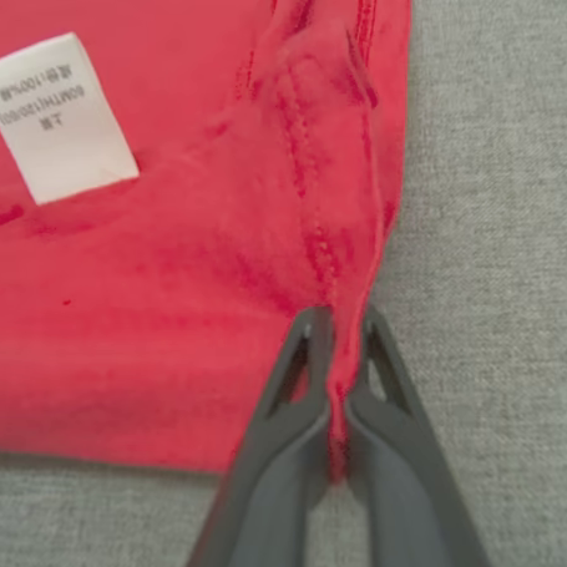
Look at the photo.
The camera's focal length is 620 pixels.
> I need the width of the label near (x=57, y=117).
2.4 centimetres
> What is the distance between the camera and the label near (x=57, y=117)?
13.4 centimetres
